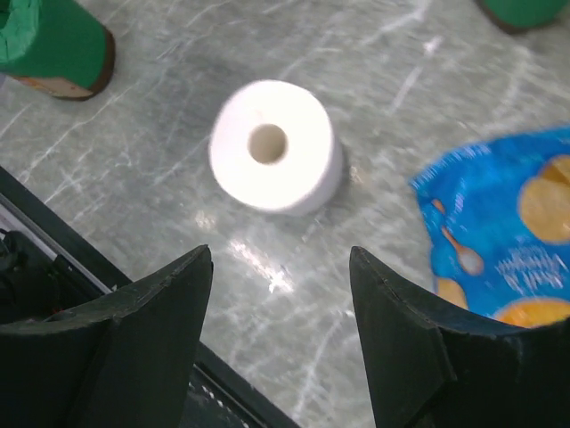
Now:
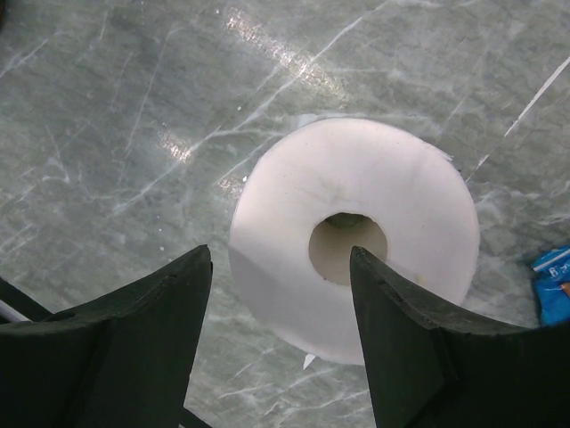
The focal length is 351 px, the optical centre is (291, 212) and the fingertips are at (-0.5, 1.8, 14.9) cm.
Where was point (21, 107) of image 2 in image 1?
[111, 124]
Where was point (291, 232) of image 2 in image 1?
[238, 137]
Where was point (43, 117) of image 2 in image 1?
[121, 128]
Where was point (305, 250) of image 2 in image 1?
[245, 146]
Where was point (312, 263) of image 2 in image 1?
[249, 153]
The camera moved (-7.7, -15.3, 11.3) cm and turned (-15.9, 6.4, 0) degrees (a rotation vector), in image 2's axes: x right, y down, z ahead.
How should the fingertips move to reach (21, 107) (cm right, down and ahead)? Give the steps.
In image 1: (111, 124)
Lens distortion: small
Without the rotation = (111, 124) rotated by (15.9, -6.4, 0) degrees = (31, -2)
Shift in y = -2 − 107 = -109 px
Pixels from centre = -2 − 212 = -214 px
Depth = (focal length × move down − pixels from centre × move ahead) ÷ shift = (351 × (-15.3) − (-214) × 11.3) ÷ (-109) = (-5370.3 − (-2418.2)) ÷ (-109) = -2952.1 ÷ (-109) = 27.1 cm
Right of the camera ≈ -21.1 cm
Down from the camera ≈ -8.2 cm
Offset = (right, down, depth) − fingertips = (-21.1, -8.2, 27.1) − (-0.5, 1.8, 14.9) = (-20.6, -10.0, 12.2) cm
Between the fingers? no
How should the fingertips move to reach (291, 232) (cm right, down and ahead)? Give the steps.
In image 1: (238, 137)
Lens distortion: small
Without the rotation = (238, 137) rotated by (15.9, -6.4, 0) degrees = (189, 22)
Shift in y = 22 − 232 = -210 px
Pixels from centre = 22 − 212 = -190 px
Depth = (focal length × move down − pixels from centre × move ahead) ÷ shift = (351 × (-15.3) − (-190) × 11.3) ÷ (-210) = (-5370.3 − (-2147)) ÷ (-210) = -3223.3 ÷ (-210) = 15.3 cm
Right of the camera = (x − centre x) × depth ÷ focal length = (291 − 291) × 15.3 ÷ 351 = 0.0 cm
Down from the camera = (y − centre y) × depth ÷ focal length = (232 − 212) × 15.3 ÷ 351 = 0.9 cm
Offset = (right, down, depth) − fingertips = (0.0, 0.9, 15.3) − (-0.5, 1.8, 14.9) = (0.5, -0.9, 0.4) cm
Between the fingers? maybe
